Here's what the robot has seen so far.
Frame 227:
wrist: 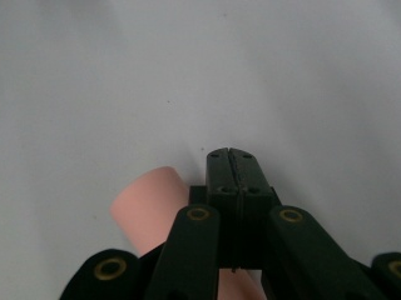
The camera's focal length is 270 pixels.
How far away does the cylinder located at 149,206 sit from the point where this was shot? ~91 mm
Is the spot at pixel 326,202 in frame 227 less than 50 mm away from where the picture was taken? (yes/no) No
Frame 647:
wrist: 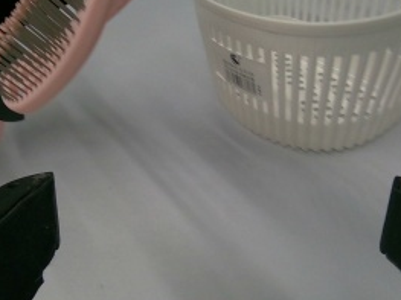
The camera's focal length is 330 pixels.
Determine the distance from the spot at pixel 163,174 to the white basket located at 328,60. ~134 mm
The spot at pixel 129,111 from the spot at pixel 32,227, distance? ~235 mm
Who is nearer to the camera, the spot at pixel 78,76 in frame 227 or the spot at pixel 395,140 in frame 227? The spot at pixel 395,140 in frame 227
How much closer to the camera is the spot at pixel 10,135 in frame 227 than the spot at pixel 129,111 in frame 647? 150 mm
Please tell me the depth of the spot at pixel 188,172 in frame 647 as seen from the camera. ~242 mm
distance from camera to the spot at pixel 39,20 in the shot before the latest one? ~167 mm
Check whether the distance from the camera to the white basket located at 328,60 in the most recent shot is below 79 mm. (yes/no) No
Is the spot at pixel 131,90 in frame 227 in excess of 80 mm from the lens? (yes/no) Yes
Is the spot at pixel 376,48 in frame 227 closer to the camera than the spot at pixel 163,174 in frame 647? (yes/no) Yes
